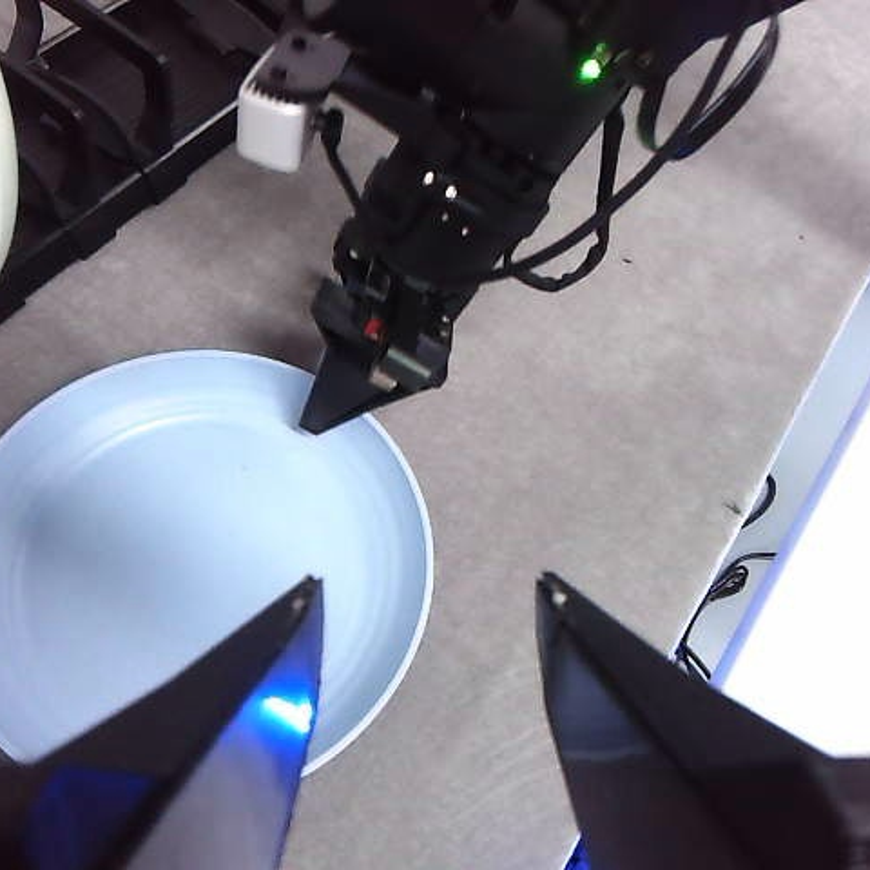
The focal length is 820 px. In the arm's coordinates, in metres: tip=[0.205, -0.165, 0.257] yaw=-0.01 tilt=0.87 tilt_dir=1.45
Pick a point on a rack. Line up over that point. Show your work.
Rack: pixel (124, 100)
Where the gripper would land: (360, 801)
Offset right in the picture ≈ -0.148 m
Offset up in the picture ≈ 0.363 m
Picture right, in the arm's axes = (cos(yaw), sin(yaw)) = (cos(-0.01), sin(-0.01)) = (1.000, -0.010)
Picture up, in the arm's axes = (-sin(yaw), cos(yaw)) = (0.010, 1.000)
Move = offset right * picture right + offset up * picture up = -0.148 * (1.000, -0.010) + 0.363 * (0.010, 1.000) = (-0.144, 0.364) m
New position = tip + move = (0.205, -0.165) + (-0.144, 0.364) = (0.061, 0.199) m
Distance to move = sqrt((-0.144)^2 + 0.364^2) = 0.391 m
Lined up already (within 0.02 m)? 0.391 >= 0.02, so no
